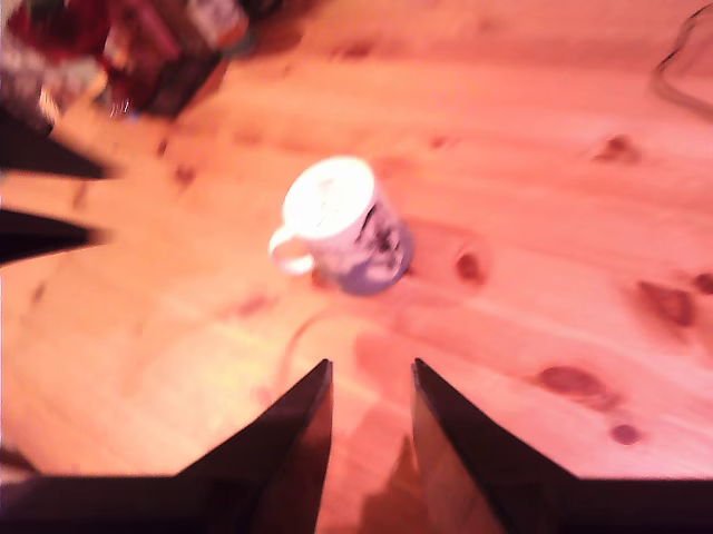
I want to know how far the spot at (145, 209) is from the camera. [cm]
57.2
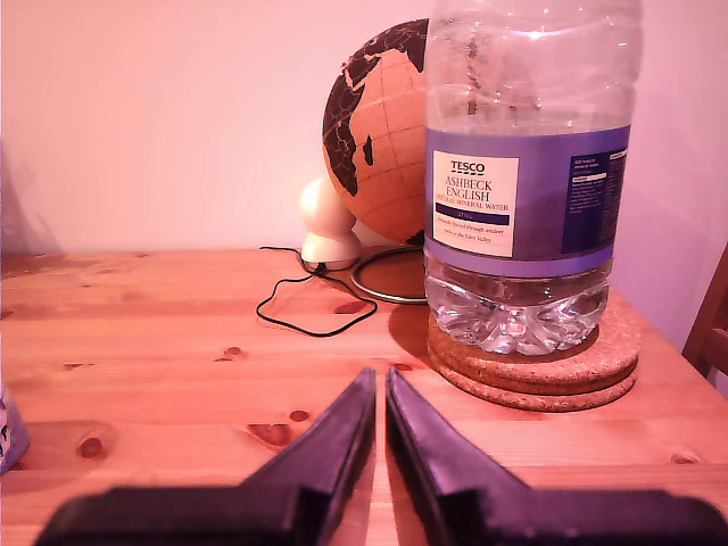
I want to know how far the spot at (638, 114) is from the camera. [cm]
65.0
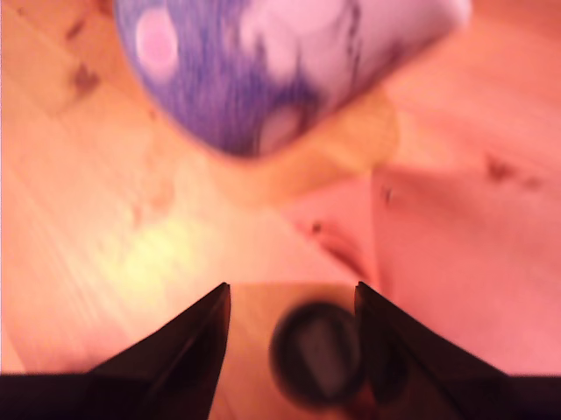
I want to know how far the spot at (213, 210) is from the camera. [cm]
22.7
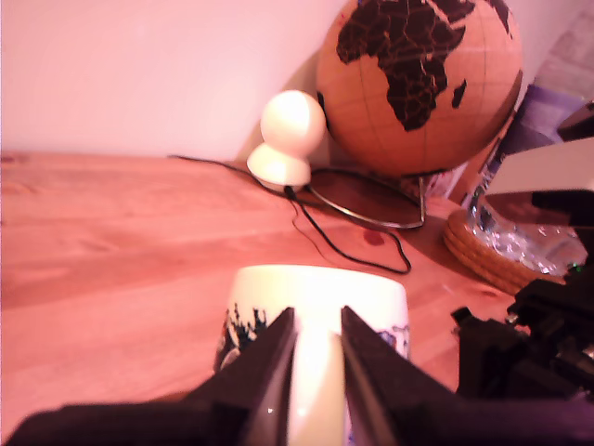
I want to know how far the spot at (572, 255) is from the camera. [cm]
45.3
